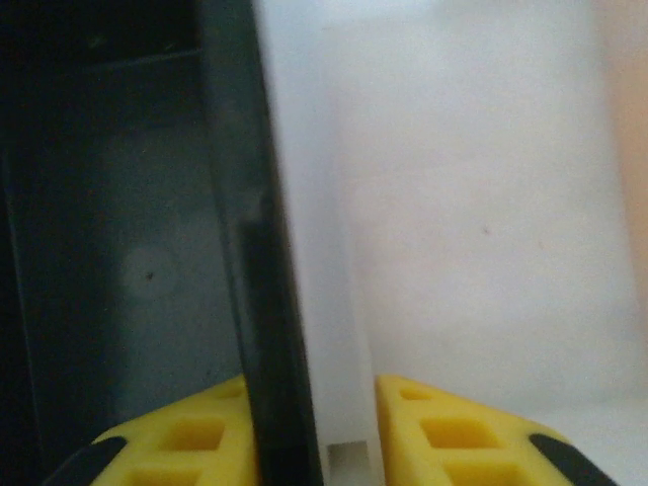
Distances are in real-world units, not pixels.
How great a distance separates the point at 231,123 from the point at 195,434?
5.5 centimetres

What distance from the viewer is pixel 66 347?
140 mm

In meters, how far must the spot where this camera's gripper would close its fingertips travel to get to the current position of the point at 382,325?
0.055

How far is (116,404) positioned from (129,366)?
0.014 metres

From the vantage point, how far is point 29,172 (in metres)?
0.143

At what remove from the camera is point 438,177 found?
0.143 metres

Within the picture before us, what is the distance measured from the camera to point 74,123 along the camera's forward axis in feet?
0.469

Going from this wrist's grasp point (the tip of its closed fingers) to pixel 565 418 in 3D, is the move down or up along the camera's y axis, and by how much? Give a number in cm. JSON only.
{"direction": "down", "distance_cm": 2.7}

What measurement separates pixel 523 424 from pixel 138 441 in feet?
0.206

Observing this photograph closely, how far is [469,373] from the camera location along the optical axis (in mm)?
142

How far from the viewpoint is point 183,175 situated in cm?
14.2

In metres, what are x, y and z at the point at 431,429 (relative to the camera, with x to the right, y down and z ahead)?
(0.019, 0.032, 0.068)

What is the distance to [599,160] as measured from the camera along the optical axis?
141 millimetres

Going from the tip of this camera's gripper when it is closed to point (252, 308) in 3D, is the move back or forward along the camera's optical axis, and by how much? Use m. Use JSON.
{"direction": "back", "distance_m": 0.026}

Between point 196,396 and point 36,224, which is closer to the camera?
point 196,396

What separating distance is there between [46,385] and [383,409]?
4.92 inches

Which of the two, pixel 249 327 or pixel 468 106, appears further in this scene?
pixel 468 106

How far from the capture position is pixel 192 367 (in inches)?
5.40

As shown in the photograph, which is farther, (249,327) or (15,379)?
(15,379)

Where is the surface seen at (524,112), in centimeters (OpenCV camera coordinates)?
(7.4, -4.7, 14.2)

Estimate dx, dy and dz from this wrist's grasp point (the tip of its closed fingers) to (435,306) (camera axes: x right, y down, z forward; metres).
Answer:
(0.040, -0.013, 0.050)

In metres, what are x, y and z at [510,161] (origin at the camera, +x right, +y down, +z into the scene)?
(0.069, -0.030, 0.142)

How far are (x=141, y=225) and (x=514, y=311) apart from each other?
0.450 feet

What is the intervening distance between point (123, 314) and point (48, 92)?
8.4cm

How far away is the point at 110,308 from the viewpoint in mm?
141
